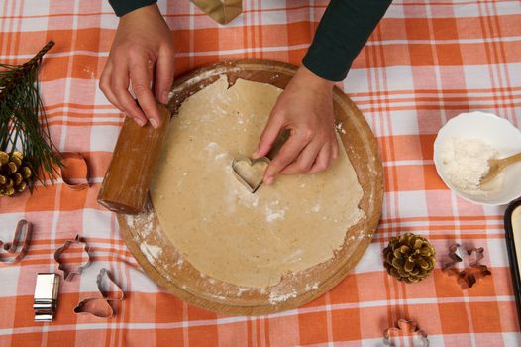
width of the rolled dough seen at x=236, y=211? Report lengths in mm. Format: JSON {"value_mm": 275}
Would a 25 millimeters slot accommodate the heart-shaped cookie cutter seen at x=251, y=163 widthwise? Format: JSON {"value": false}
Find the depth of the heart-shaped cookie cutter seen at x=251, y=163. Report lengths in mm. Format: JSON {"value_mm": 893}
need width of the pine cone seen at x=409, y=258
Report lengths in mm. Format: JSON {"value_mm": 66}
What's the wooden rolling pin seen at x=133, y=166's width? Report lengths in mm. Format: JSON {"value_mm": 55}
